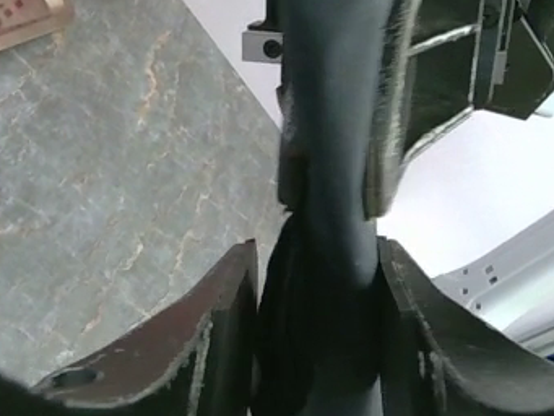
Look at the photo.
| nearest to cam (the spot at (234, 324)|the spot at (189, 44)) | the spot at (234, 324) |
| the spot at (117, 249) to the spot at (350, 2) straight line | 17.3 inches |
| the spot at (504, 150) range from camera | 32.3 inches |
